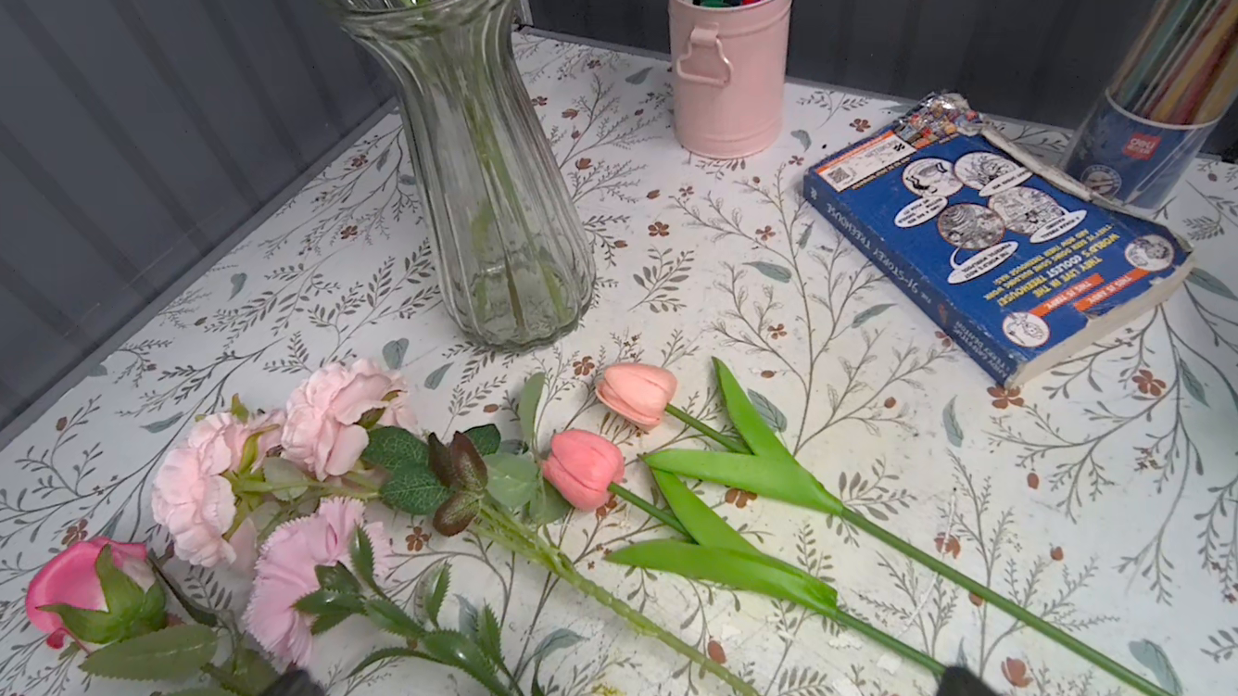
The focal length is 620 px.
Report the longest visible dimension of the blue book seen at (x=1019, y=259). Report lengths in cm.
Somewhere around 19.6 cm.

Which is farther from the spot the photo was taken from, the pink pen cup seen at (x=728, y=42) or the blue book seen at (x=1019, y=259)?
The pink pen cup is farther.

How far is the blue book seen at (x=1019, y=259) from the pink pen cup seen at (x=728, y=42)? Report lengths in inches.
About 9.1 in.

